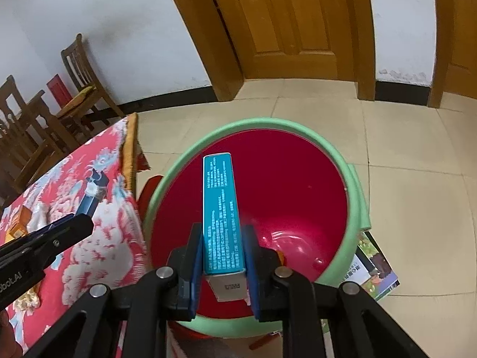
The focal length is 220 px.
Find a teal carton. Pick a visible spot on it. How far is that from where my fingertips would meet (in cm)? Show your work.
Where the fingertips would meet: at (225, 234), depth ≈ 12.9 cm
Teal carton: at (224, 264), depth ≈ 9.6 cm
Ahead = object depth − fingertip depth = 9.6 − 12.9 = -3.3 cm
Right of the fingertips ≈ -0.1 cm
Down from the fingertips ≈ 0.5 cm
Straight-line distance = √(ahead² + right² + down²) = √((-3.3)² + (-0.1)² + 0.5²) = 3.3 cm
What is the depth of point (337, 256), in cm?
14.1
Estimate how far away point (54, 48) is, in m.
1.456
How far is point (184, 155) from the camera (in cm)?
30.2
